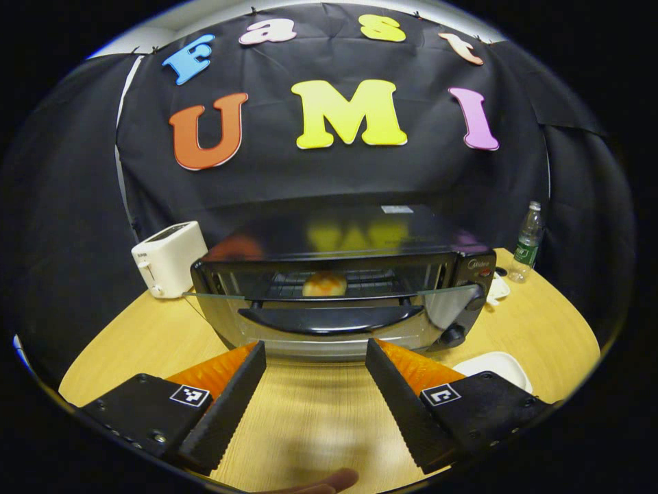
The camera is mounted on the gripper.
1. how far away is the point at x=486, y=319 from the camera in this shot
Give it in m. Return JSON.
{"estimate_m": 0.291}
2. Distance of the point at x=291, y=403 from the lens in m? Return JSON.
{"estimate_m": 0.202}
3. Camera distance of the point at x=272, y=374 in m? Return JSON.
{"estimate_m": 0.246}
